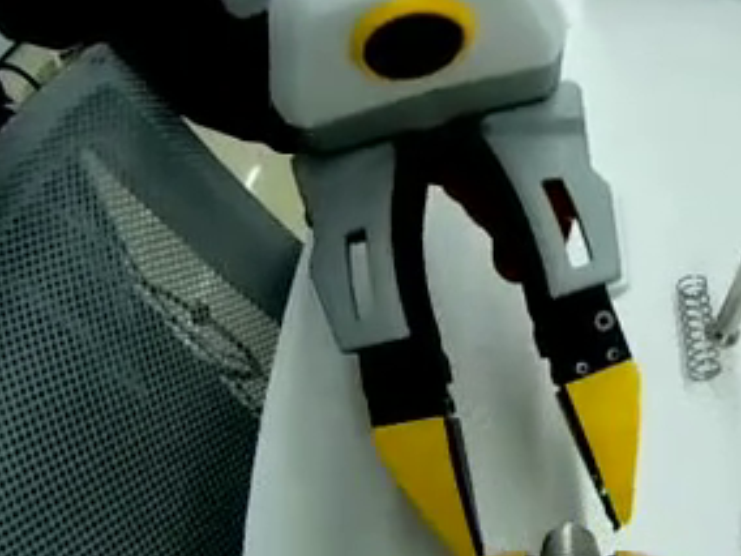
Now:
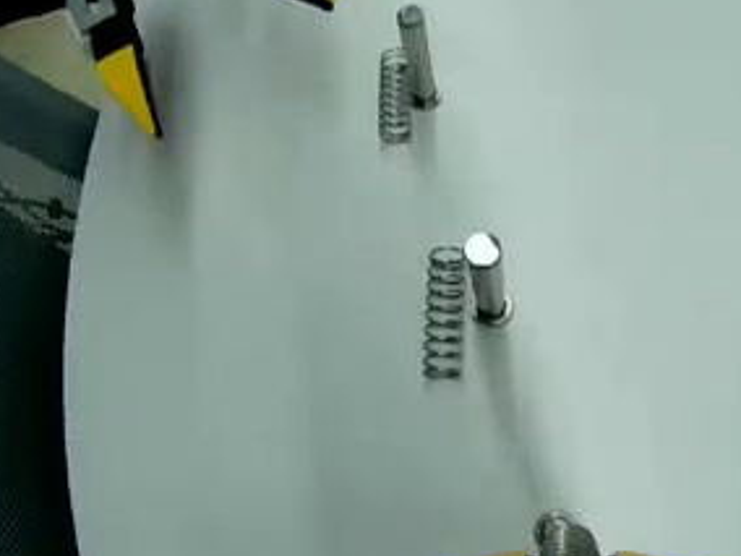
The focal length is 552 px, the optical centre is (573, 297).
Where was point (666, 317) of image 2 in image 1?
out of view
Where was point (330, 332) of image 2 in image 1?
out of view
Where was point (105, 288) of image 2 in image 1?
[321, 470]
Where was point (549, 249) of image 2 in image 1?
out of view
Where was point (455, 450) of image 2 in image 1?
out of view
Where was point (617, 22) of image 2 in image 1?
out of view
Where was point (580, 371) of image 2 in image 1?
out of view
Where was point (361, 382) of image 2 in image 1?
out of view
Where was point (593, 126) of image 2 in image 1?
out of view
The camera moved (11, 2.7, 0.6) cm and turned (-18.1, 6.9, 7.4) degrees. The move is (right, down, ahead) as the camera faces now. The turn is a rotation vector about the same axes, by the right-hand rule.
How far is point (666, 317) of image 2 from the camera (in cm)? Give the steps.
In image 1: out of view, so can't triangulate
Estimated depth ≈ 22.7 cm
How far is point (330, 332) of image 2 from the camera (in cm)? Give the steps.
In image 1: out of view, so can't triangulate
Estimated depth ≈ 21.1 cm
